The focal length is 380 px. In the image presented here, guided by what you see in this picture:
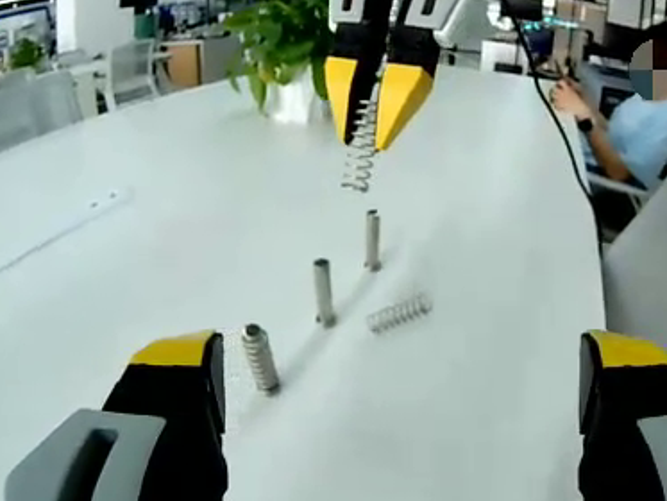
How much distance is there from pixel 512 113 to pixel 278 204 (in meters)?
0.728

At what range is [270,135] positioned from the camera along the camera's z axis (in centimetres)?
69.3

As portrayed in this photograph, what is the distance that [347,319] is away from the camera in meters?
0.301

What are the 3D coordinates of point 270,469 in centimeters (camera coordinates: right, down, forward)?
(-4.1, 13.0, 19.5)

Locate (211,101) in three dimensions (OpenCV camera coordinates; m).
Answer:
(-0.353, -0.398, 0.968)

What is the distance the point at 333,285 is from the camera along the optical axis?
335 mm

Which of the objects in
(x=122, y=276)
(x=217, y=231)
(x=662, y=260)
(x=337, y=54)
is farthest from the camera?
(x=217, y=231)

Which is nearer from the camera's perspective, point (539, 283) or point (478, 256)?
point (539, 283)

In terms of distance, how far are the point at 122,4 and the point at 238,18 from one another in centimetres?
328.6

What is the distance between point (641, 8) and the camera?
3.665 m

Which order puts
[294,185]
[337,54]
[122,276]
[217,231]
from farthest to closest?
1. [294,185]
2. [217,231]
3. [122,276]
4. [337,54]

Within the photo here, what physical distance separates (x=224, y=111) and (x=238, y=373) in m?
0.760

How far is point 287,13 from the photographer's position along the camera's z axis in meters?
0.607

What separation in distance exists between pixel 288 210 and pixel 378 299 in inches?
7.19

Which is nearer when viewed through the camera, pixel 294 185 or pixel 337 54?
pixel 337 54

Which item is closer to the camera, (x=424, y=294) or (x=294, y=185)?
(x=424, y=294)

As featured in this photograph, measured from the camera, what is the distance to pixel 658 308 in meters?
0.229

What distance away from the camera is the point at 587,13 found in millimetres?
3890

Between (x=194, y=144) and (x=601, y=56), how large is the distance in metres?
3.539

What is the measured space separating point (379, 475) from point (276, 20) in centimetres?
71.6

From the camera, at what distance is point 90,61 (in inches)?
105.37

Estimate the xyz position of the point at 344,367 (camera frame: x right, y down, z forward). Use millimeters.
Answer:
(5, 83, 260)

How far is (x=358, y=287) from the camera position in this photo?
1.095ft
